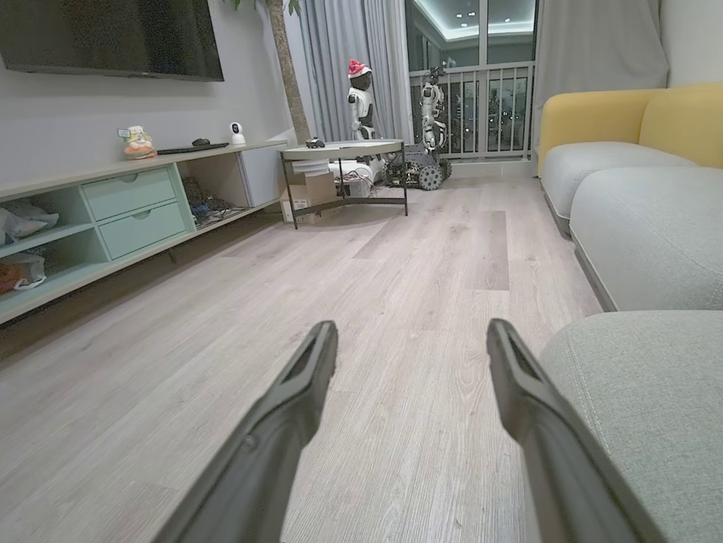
### I need to know: is the point at (166,71) over 1.5 meters from the camera?
yep

### I'd like the distance from the camera to the point at (392,402). (in m) Tell me briefly.
Maybe 0.88 meters.

### Which one is deeper in the image, the point at (329,241) or the point at (456,171)? Answer in a sentence.
That's the point at (456,171).

### distance camera the point at (214,225)
(in m) Tell me briefly.
Approximately 2.07 meters.

### What's the distance to the point at (457,79) from the camera position? (in m) Tell me briefly.
Somewhere near 3.70 meters.

### What is the depth value of the point at (684,157)? (in m) Answer in a sentence.
I'd say 1.67 meters.

